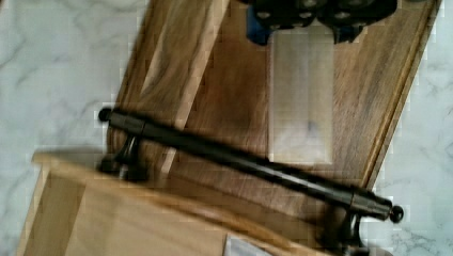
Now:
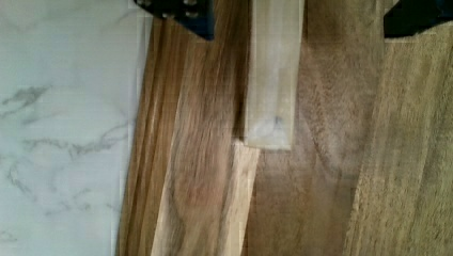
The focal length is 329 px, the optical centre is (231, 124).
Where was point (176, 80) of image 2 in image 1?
out of view
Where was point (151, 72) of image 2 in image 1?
out of view
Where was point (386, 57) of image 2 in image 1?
out of view
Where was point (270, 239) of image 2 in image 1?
[219, 78]
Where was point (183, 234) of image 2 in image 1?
[167, 66]
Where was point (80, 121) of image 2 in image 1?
out of view
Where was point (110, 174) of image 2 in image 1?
[131, 28]
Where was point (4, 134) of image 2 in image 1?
out of view
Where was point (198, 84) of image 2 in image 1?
out of view
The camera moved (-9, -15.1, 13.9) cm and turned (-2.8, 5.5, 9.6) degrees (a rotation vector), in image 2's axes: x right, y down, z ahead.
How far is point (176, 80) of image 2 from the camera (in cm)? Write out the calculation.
Same point in image 1: out of view, so can't triangulate
Estimated depth ~ 23.3 cm
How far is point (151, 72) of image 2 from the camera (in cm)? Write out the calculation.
Same point in image 1: out of view, so can't triangulate
Estimated depth ~ 23.4 cm
